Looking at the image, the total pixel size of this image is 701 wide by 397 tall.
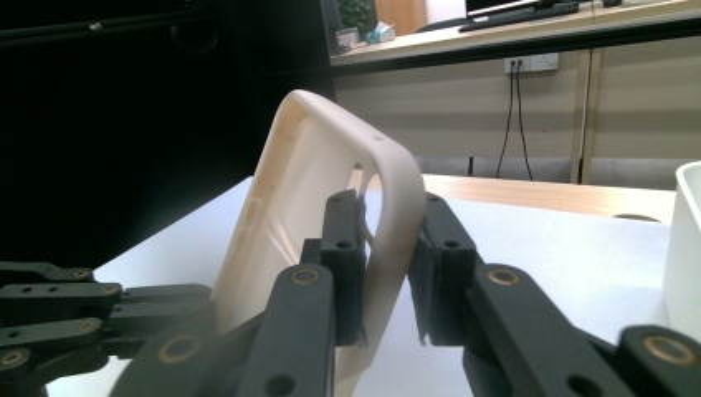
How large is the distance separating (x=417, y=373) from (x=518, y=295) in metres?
0.204

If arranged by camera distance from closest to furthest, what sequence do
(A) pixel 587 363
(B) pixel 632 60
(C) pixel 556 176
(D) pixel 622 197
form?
(A) pixel 587 363 < (D) pixel 622 197 < (B) pixel 632 60 < (C) pixel 556 176

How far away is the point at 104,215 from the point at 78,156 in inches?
8.22

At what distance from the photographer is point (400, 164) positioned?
8.7cm

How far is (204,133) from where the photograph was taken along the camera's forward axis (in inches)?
58.40

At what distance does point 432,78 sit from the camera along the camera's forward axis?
145.7cm

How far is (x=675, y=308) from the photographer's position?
0.217 m

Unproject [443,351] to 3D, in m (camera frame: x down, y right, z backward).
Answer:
(0.108, 0.067, -0.251)

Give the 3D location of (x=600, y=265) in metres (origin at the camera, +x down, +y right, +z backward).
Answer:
(0.054, 0.205, -0.289)

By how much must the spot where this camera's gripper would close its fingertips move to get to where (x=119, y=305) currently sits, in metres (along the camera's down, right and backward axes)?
(0.038, -0.109, -0.042)

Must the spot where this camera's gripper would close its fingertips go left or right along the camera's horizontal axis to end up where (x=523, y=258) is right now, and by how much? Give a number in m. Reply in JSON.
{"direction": "right", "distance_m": 0.145}

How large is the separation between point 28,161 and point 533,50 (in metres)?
1.434

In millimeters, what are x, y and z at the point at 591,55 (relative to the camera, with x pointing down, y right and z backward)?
(-470, 794, -1167)

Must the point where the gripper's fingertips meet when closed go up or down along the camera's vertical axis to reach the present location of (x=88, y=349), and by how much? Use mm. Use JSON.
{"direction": "down", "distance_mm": 50}

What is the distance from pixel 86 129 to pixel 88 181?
0.163 m

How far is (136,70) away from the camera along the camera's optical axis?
4.064ft

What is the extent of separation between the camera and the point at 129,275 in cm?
42.4

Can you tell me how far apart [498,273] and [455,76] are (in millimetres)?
1477

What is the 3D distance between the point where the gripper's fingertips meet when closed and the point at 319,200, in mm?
77

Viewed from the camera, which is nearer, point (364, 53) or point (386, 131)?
point (364, 53)

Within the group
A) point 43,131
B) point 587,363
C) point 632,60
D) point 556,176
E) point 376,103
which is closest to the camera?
point 587,363

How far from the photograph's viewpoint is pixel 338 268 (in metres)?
0.078

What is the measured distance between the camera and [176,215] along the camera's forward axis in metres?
1.421

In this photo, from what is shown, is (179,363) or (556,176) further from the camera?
(556,176)

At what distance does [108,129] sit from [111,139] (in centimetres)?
3.4

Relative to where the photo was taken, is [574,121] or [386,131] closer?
[574,121]

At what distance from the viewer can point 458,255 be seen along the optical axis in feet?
0.243
